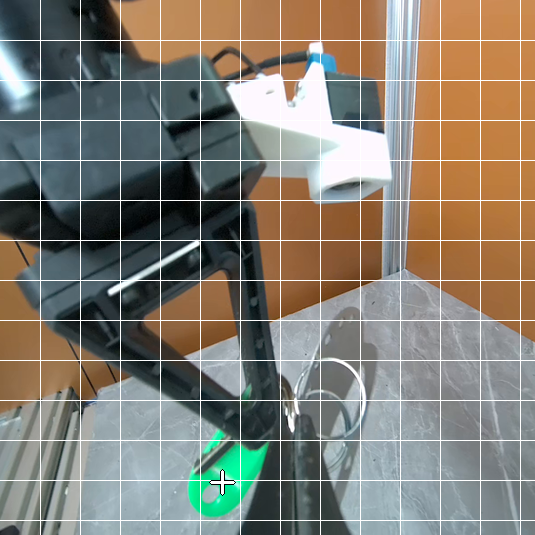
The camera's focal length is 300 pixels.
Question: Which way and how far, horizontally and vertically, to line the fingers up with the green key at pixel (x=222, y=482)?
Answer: 0.024 meters left, 0.028 meters down

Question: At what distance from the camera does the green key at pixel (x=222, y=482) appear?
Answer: 0.108 meters

